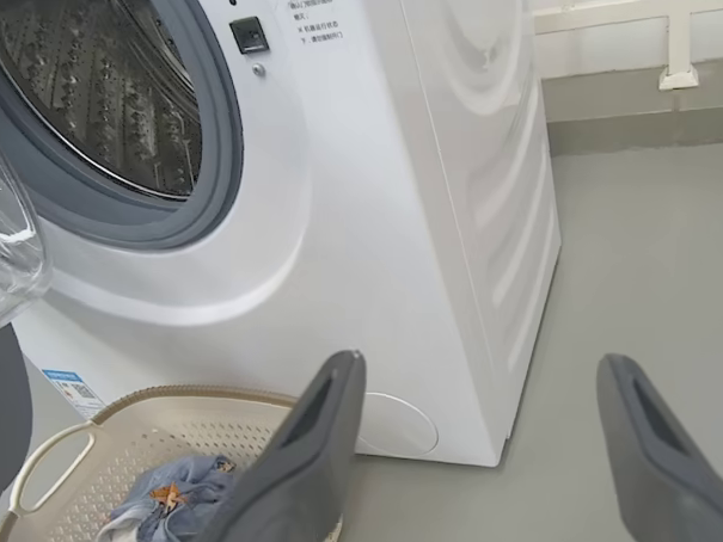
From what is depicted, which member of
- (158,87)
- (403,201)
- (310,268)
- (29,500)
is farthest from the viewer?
(158,87)

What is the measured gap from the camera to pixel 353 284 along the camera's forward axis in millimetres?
484

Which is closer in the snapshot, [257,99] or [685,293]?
[257,99]

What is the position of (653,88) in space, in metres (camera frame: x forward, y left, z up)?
(1.057, -0.554, 0.350)

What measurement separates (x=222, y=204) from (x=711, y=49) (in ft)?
3.53

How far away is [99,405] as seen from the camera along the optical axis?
793 millimetres

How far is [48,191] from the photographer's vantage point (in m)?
0.60

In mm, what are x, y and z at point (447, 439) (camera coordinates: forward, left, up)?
(565, -83, -163)

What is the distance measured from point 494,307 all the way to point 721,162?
2.117ft

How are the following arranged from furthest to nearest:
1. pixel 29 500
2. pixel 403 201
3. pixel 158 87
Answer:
pixel 158 87 > pixel 29 500 > pixel 403 201

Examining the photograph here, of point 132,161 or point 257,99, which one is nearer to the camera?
point 257,99

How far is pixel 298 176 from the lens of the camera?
44.9cm

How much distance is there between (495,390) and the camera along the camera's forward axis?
1.830ft

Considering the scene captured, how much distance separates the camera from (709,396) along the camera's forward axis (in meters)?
0.57

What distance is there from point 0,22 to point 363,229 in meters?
0.41

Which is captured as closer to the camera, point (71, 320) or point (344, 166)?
point (344, 166)

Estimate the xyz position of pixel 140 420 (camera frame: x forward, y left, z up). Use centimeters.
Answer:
(67.9, 23.3, -16.1)

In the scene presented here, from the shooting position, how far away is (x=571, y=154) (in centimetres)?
110.0

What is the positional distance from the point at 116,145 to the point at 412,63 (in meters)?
0.39

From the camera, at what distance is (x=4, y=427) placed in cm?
41.4

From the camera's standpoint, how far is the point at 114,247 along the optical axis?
609 millimetres

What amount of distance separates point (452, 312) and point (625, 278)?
1.372 ft

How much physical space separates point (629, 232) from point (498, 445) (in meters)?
0.45
